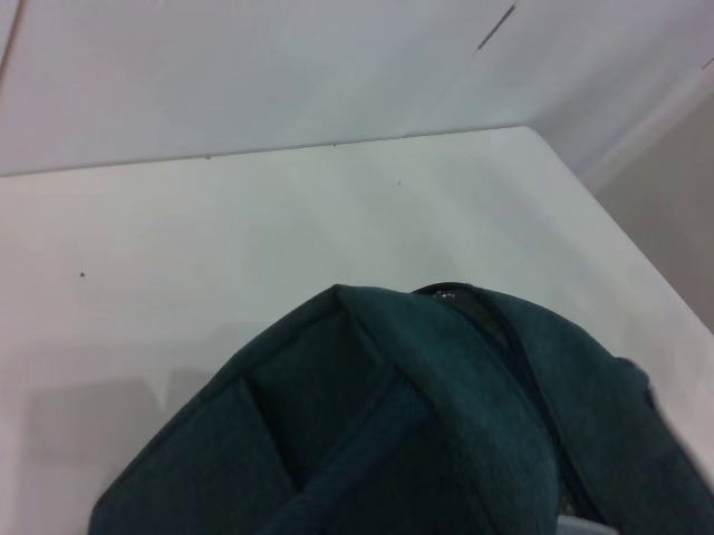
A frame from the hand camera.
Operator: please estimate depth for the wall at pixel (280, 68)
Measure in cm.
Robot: 41.5 cm
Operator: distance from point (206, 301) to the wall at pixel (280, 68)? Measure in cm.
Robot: 14.9 cm
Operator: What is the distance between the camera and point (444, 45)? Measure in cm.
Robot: 50.5 cm
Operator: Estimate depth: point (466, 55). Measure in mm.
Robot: 539 mm
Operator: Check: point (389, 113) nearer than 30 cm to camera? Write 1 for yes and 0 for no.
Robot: 0
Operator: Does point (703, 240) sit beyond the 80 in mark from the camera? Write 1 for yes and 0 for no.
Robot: 0
